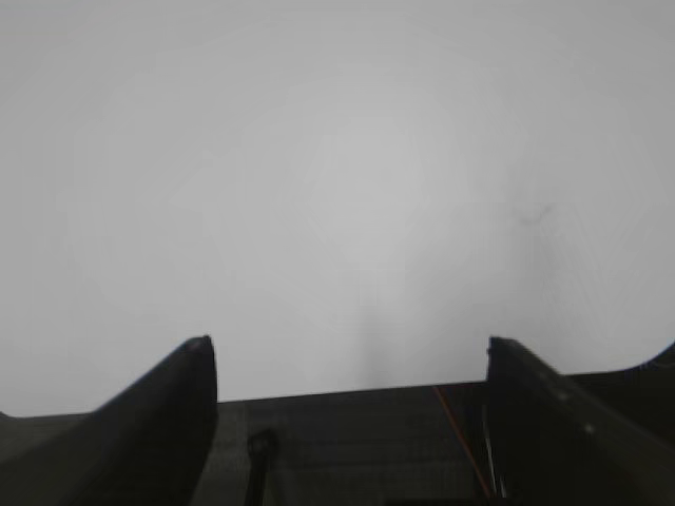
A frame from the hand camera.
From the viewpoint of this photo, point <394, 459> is 46.4 inches away.
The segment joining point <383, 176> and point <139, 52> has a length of 7.4 inches.
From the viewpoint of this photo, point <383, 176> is 13.3 inches away.
